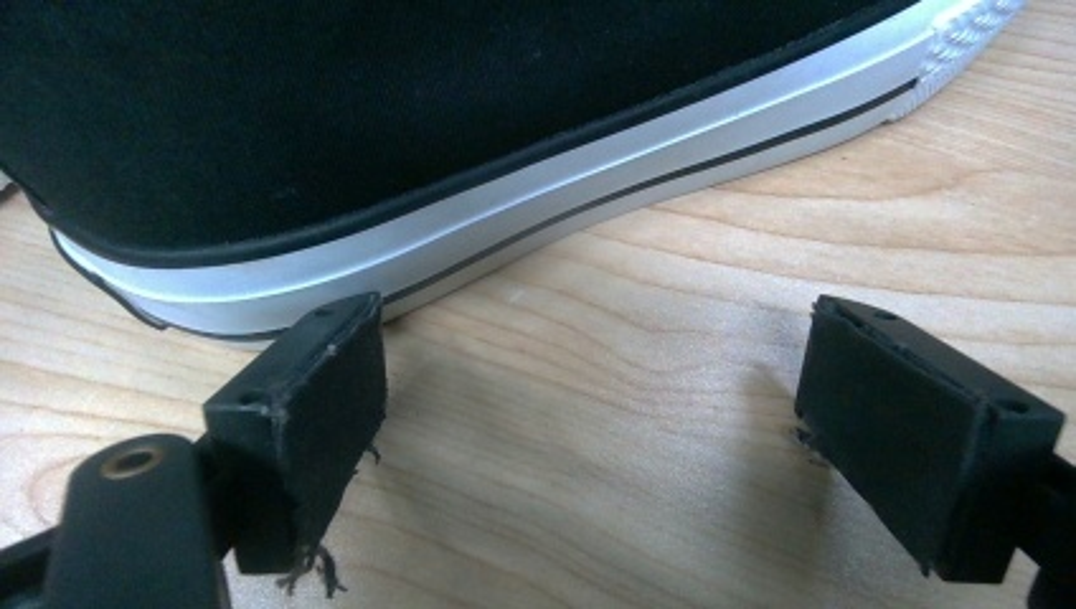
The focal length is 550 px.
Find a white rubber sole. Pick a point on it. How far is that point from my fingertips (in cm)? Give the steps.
Where the fingertips would meet: at (580, 346), depth: about 11.2 cm
White rubber sole: at (861, 82), depth: about 11.0 cm
Forward = object depth - fingertip depth = 11.0 - 11.2 = -0.2 cm
Right of the fingertips: about 5.7 cm
Down from the fingertips: about -5.3 cm
Distance = sqrt(forward^2 + right^2 + down^2) = sqrt((-0.2)^2 + 5.7^2 + (-5.3)^2) = 7.8 cm
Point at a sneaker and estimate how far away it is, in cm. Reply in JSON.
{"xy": [275, 158], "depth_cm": 7.4}
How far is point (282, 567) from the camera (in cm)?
6.3
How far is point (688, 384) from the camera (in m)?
0.10
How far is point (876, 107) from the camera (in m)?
0.12
